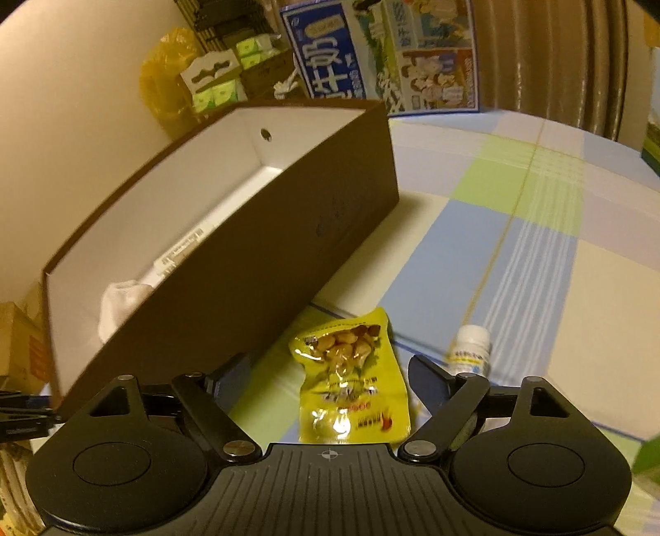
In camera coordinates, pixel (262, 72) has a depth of 95.2 cm.
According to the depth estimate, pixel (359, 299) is 25.7 cm from the camera.
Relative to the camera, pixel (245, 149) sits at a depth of 40.5 cm.
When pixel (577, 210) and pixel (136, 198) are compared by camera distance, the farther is pixel (136, 198).
